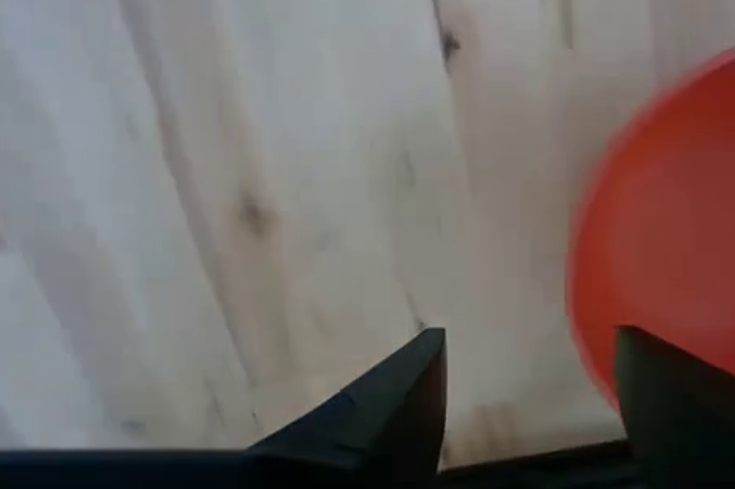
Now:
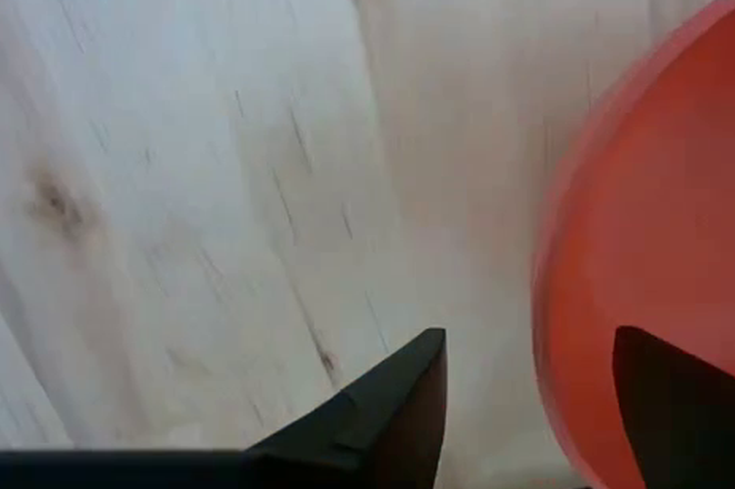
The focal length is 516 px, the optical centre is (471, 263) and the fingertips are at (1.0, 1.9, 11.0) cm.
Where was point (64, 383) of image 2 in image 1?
[247, 341]
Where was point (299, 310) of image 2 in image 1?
[402, 289]
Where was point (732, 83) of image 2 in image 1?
[716, 126]
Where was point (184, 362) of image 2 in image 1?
[324, 328]
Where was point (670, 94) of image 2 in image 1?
[666, 129]
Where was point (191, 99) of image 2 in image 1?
[338, 140]
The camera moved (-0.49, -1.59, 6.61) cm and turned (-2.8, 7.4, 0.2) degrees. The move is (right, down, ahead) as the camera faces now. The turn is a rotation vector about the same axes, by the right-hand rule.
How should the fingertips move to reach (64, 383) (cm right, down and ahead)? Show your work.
Match in image 1: (247, 341)
Lens distortion: small
With the camera's turn undone = (247, 341) rotated by (2.8, -7.4, -0.2) degrees = (165, 321)
Disparity in x = 165 - 64 = 101 px
Pixels from centre = 165 - 471 = -306 px
Depth = (focal length * move right - pixels from centre * move ahead) / disparity = (516 * (-0.49) - (-306) * 6.61) / 101 = (-252.84 - (-2022.66)) / 101 = 1769.82 / 101 = 17.5 cm
Right of the camera ≈ -14.0 cm
Down from the camera ≈ 4.1 cm
From the fingertips = (right, down, depth) - fingertips = (-14.0, 4.1, 17.5) - (1.0, 1.9, 11.0) = (-15.0, 2.2, 6.5) cm
Is that point where the fingertips would close? no
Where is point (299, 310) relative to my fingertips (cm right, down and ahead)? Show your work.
Match in image 1: (402, 289)
Lens distortion: small
With the camera's turn undone = (402, 289) rotated by (2.8, -7.4, -0.2) degrees = (333, 264)
Disparity in y = 264 - 310 = -46 px
Pixels from centre = 264 - 263 = 1 px
Depth = (focal length * move down - pixels from centre * move ahead) / disparity = (516 * (-1.59) - 1 * 6.61) / (-46) = (-820.44 - 6.61) / (-46) = -827.05 / (-46) = 18.0 cm
Right of the camera = (x - centre x) * depth / focal length = (299 - 471) * 18.0 / 516 = -6.0 cm
Down from the camera = (y - centre y) * depth / focal length = (310 - 263) * 18.0 / 516 = 1.6 cm
From the fingertips = (right, down, depth) - fingertips = (-6.0, 1.6, 18.0) - (1.0, 1.9, 11.0) = (-7.0, -0.3, 7.0) cm
Is that point where the fingertips would close? no
